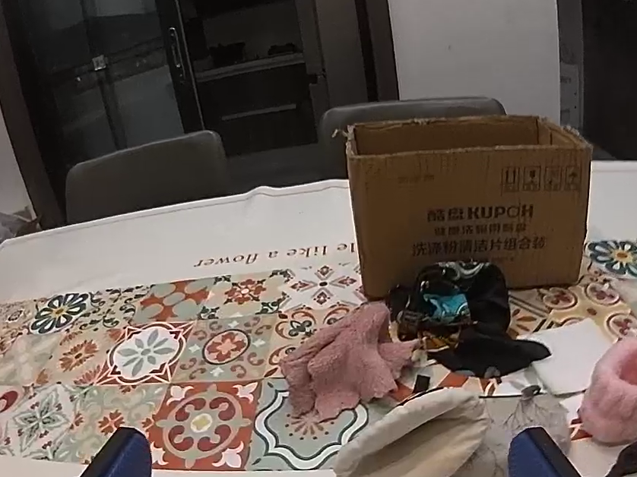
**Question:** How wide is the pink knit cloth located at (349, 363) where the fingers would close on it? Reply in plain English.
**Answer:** The pink knit cloth located at (349, 363): about 9.3 cm.

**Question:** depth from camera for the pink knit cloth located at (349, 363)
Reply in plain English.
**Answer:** 36.3 cm or so.

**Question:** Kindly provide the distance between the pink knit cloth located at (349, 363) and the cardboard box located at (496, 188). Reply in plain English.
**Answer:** My estimate is 20.4 cm.

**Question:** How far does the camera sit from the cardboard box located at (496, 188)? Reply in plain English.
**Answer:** Maybe 39.4 cm.

